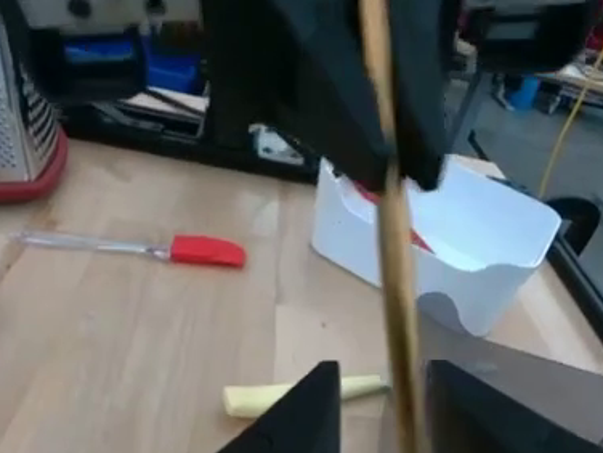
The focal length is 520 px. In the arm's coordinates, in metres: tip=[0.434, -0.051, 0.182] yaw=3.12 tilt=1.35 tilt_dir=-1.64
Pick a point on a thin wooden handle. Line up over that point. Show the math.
Thin wooden handle: pixel (395, 214)
Going straight down, the gripper lands at: (381, 382)
Offset right in the picture ~ -0.004 m
Offset up in the picture ~ 0.017 m
Picture right, in the arm's axes = (cos(yaw), sin(yaw)) = (cos(3.12), sin(3.12)) = (-1.000, 0.022)
Picture up, in the arm's axes = (-sin(yaw), cos(yaw)) = (-0.022, -1.000)
Move = offset right * picture right + offset up * picture up = -0.004 * (-1.000, 0.022) + 0.017 * (-0.022, -1.000) = (0.004, -0.017) m
Goal = tip + move = (0.434, -0.051) + (0.004, -0.017) = (0.438, -0.068) m
Distance to move = sqrt(0.004**2 + (-0.017)**2) = 0.017 m
Lined up to begin with (within 0.02 m)? 0.017 < 0.02, so yes
